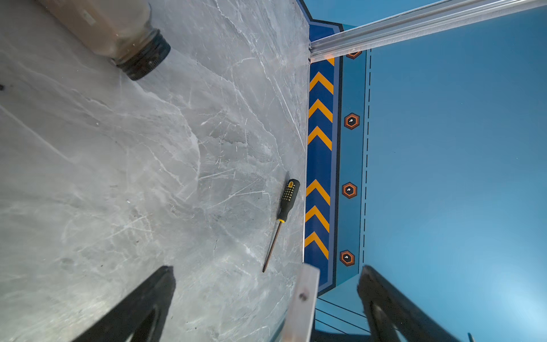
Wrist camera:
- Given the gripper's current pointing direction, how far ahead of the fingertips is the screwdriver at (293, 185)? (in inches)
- 11.9 inches
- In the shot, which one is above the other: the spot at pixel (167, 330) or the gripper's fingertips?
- the gripper's fingertips
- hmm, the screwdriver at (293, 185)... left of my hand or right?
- right
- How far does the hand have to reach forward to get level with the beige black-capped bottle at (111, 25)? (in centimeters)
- 8.7 centimeters
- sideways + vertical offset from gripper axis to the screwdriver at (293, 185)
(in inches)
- right 2.5 inches, down 5.4 inches
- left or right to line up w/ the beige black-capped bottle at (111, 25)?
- left
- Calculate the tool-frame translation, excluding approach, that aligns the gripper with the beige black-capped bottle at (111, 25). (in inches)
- left 3.8 inches, up 4.3 inches
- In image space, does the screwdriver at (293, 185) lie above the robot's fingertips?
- yes
